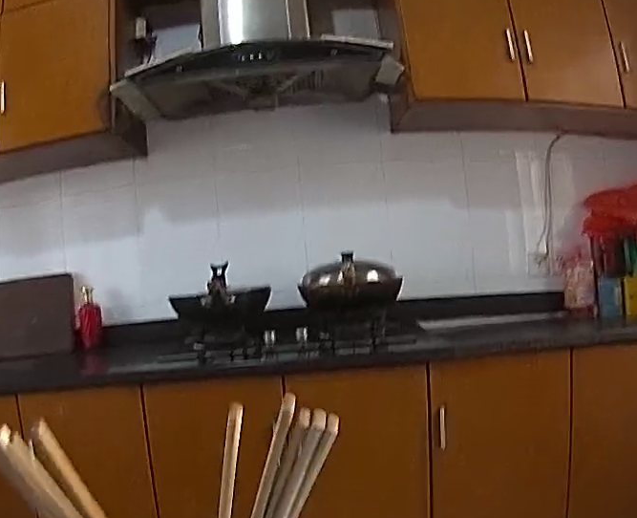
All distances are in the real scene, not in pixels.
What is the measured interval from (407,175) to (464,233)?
29.1 cm

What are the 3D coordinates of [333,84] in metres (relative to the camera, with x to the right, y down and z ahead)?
(0.055, -0.593, 1.940)

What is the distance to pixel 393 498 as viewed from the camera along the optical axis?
148.2 centimetres

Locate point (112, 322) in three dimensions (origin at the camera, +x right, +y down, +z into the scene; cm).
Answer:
(-75.0, 21.5, 205.4)

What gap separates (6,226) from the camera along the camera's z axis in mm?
2083

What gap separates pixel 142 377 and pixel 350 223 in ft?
3.078

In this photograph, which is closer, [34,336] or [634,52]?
[634,52]

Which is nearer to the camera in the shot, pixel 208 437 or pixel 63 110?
pixel 208 437

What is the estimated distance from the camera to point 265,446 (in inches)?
58.20

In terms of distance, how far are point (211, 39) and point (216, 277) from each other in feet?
2.609

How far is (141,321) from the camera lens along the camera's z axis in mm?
2057

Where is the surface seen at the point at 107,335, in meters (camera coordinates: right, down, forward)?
(-0.764, 0.261, 2.034)

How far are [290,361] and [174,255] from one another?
78.2 centimetres

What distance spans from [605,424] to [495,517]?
0.415 m

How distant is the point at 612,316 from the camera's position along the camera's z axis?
5.988ft

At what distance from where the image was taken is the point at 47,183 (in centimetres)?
209.4

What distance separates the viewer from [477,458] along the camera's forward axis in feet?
4.886

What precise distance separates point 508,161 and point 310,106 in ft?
2.450

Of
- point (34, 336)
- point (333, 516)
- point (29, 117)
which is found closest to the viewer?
point (333, 516)

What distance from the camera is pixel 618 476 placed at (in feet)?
4.886

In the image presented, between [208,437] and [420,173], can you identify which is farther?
[420,173]

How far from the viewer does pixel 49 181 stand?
2.094m

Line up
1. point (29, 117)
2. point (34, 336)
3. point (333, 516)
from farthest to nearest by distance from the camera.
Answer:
point (34, 336), point (29, 117), point (333, 516)
